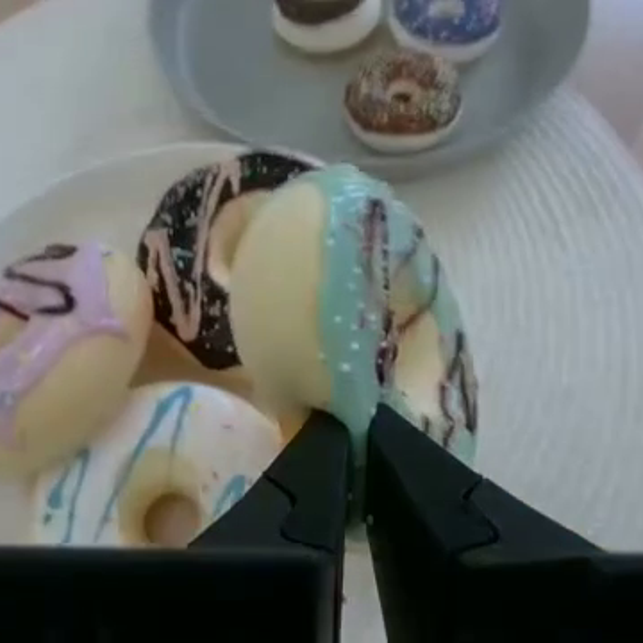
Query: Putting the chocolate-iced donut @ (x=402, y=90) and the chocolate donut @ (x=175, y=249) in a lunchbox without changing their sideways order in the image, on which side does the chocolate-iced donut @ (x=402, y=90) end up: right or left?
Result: right
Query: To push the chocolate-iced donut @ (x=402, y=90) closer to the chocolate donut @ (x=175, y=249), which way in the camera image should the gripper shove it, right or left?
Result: left
